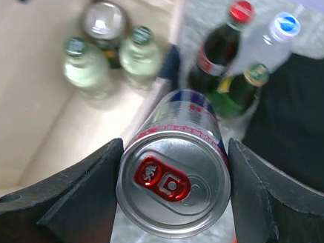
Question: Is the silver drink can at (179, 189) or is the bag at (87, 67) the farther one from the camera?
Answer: bag

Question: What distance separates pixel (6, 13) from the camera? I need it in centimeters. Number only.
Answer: 31

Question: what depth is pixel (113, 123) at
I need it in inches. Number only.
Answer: 21

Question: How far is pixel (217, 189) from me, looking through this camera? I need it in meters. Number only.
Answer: 0.13

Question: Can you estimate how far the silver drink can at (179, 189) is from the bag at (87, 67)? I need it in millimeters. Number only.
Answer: 319

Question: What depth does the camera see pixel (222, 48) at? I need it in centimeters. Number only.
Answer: 38

